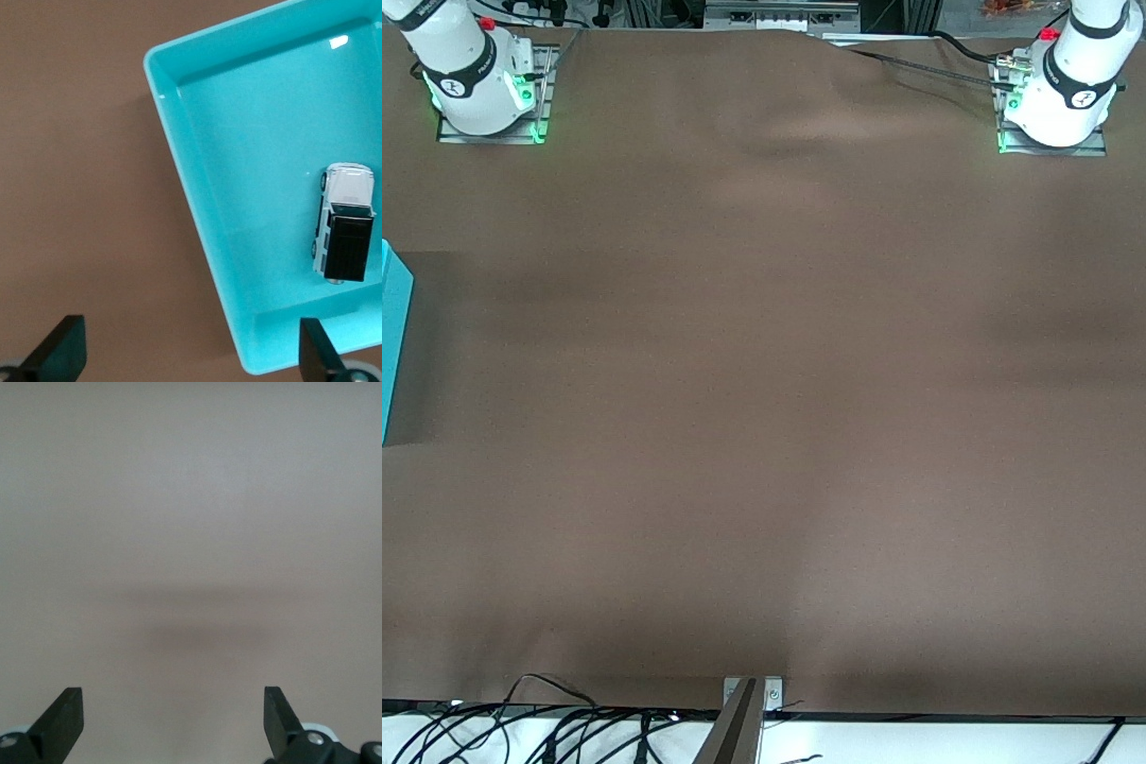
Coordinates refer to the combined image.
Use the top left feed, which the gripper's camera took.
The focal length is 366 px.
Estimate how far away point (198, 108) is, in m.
0.42
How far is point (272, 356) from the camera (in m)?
0.37
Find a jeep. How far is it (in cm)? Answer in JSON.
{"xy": [345, 222], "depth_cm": 37.4}
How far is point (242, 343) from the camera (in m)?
0.37
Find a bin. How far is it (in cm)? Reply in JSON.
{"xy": [200, 221], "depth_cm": 34.4}
